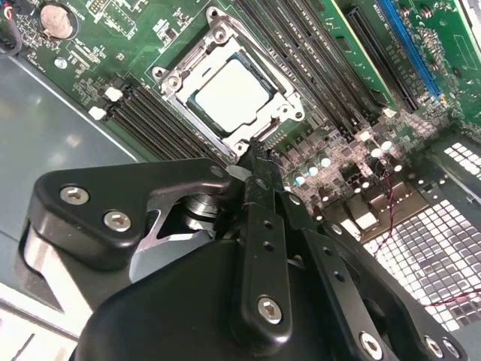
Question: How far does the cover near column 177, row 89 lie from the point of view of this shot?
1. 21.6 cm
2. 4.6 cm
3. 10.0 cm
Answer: 1

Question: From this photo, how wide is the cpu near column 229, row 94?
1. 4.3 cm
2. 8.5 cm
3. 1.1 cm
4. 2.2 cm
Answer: 1

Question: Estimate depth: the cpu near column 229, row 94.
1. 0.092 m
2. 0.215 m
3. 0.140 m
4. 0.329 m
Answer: 2

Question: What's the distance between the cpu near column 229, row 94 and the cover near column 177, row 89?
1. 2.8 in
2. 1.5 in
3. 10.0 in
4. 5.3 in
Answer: 2

